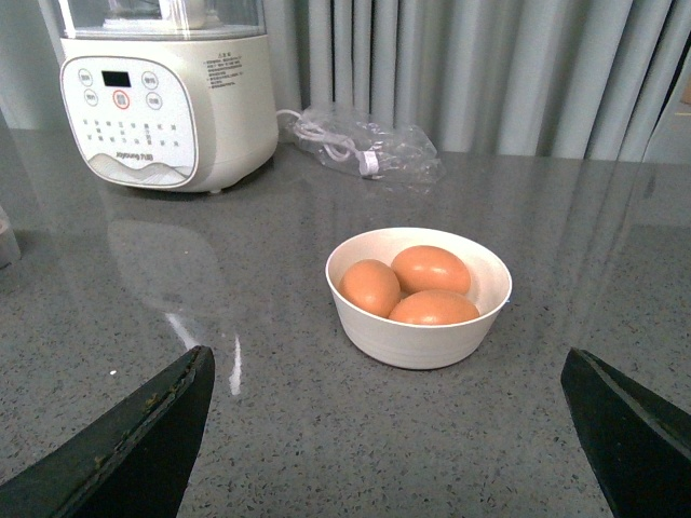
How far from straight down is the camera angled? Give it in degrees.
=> 60 deg
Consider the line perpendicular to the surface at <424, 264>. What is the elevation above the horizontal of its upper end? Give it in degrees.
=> 60 deg
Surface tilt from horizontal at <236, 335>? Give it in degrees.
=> 0 deg
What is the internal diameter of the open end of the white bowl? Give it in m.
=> 0.108 m
